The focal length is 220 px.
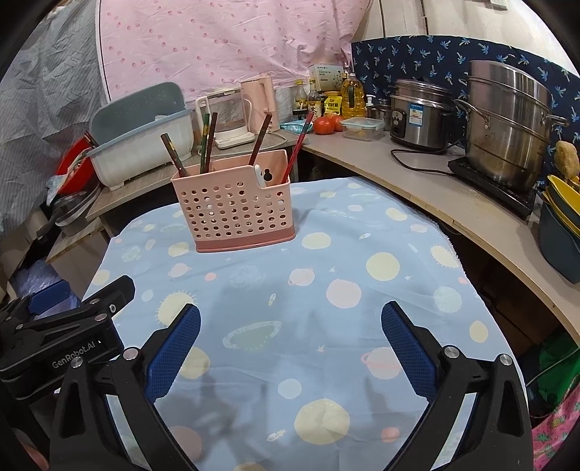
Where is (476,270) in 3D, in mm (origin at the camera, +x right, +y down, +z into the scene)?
(418, 60, 380)

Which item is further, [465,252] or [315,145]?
[315,145]

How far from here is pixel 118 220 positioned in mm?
597

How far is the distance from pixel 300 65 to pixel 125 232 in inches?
44.66

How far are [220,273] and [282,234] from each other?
0.125 m

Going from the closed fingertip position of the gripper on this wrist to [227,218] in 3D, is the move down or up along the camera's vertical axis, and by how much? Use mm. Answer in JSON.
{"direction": "up", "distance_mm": 77}

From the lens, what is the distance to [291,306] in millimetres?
286

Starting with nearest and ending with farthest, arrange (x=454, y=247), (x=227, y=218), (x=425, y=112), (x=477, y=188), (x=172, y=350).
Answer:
1. (x=172, y=350)
2. (x=227, y=218)
3. (x=454, y=247)
4. (x=477, y=188)
5. (x=425, y=112)

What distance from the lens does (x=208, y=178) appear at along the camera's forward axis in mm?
304

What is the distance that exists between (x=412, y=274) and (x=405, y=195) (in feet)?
0.735

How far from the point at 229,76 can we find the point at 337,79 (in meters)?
0.616

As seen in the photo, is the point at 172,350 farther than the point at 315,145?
No

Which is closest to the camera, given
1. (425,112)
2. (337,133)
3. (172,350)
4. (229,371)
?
(172,350)

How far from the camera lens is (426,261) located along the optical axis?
32.0 cm

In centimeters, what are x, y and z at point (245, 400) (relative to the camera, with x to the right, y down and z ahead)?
(-4.9, 16.4, 19.1)

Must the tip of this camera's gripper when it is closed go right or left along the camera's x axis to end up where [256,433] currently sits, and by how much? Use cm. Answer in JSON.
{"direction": "left", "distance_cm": 3.6}

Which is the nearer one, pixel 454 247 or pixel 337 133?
pixel 454 247

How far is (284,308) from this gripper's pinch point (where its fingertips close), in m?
0.162

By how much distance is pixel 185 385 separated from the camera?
202 mm

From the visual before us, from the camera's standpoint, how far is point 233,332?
0.852 feet

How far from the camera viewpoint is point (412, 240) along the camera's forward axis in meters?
0.363

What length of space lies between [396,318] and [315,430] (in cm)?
16.7

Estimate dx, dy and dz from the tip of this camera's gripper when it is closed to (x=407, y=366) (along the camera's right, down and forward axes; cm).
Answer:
(4.4, 1.2, -5.9)

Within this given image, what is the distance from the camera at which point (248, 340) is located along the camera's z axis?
0.251 metres

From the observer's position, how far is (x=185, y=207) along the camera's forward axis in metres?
0.337

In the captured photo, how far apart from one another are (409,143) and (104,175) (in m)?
1.076

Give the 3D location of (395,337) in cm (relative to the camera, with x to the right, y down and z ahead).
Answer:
(4.5, 4.1, 8.4)
